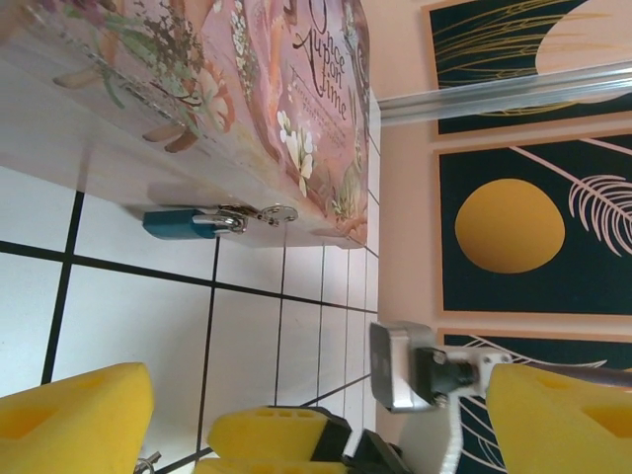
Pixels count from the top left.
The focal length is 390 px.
Input: how far in front of the tool tip is the padlock located at (177,224), along the approach
Report lengths in inches. A rough figure will do. Leave out the unit.
Output: 4
Input: The pink tin located at (197,89): still ahead of the fingertips after they advance 2 inches in the direction they face? Answer yes or no.
Output: no
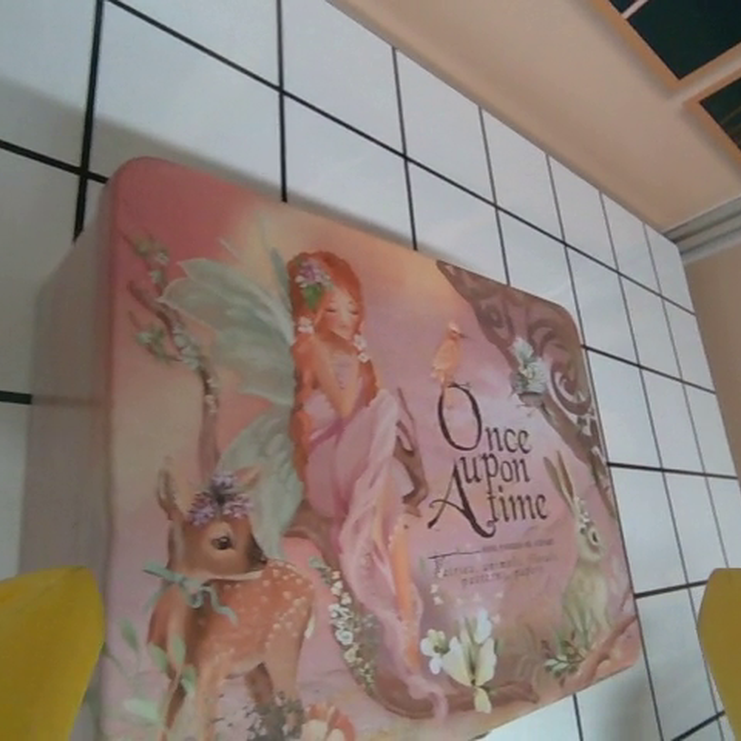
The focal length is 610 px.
Input: how far in front of the tool tip is the pink illustrated tin box located at (334,433), along the approach
Report lengths in inches. A rough figure will do. Leave out the unit.
Output: 4
